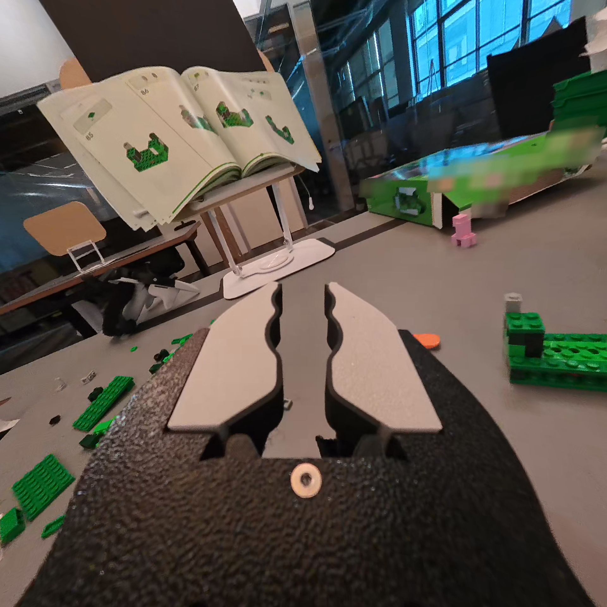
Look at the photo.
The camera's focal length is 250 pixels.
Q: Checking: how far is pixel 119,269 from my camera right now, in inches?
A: 17.5
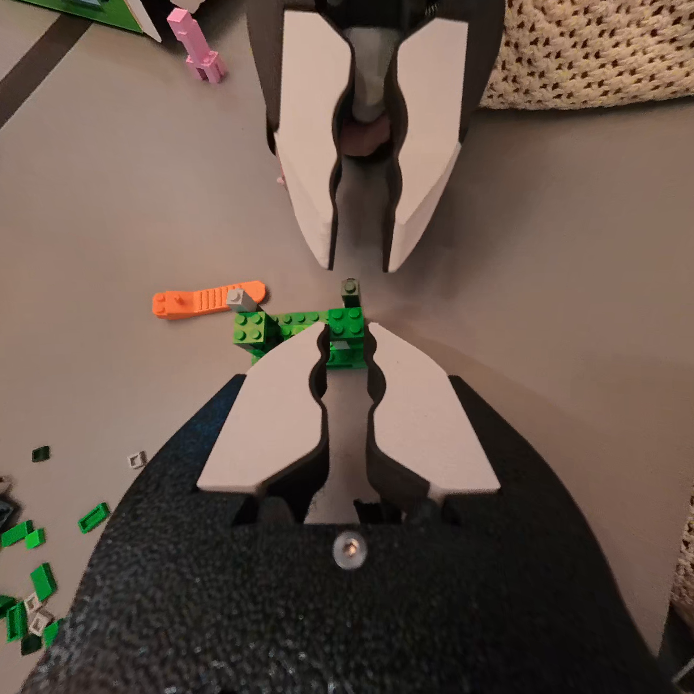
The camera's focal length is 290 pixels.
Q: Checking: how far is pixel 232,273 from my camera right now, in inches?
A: 7.9
